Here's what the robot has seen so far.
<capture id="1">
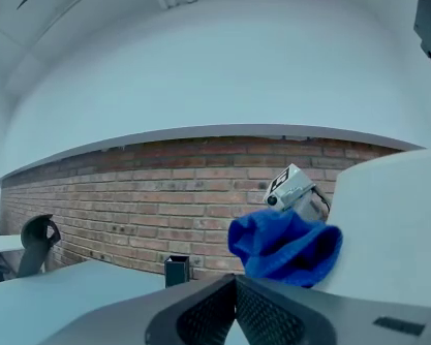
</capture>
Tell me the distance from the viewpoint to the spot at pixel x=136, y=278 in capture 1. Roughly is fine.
607 mm
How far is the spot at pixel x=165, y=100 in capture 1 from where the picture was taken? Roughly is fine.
745 mm
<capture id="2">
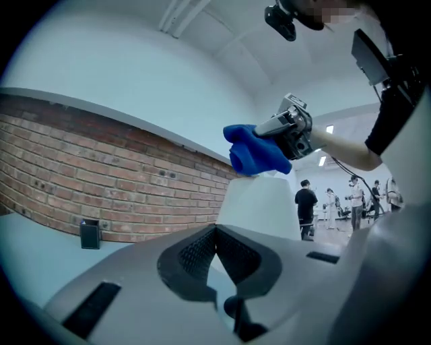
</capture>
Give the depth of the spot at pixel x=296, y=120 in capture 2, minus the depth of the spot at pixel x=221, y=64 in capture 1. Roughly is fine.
-569 mm
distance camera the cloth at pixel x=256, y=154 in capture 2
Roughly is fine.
184 mm
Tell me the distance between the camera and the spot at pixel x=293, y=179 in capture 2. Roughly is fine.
3802 mm
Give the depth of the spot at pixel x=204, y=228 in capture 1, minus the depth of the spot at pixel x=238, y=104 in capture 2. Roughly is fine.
-561 mm
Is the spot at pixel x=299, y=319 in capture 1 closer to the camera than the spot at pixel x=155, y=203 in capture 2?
yep
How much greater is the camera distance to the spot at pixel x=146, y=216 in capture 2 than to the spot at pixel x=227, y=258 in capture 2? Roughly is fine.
434 mm
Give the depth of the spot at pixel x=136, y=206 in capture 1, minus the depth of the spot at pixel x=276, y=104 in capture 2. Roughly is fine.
-630 mm
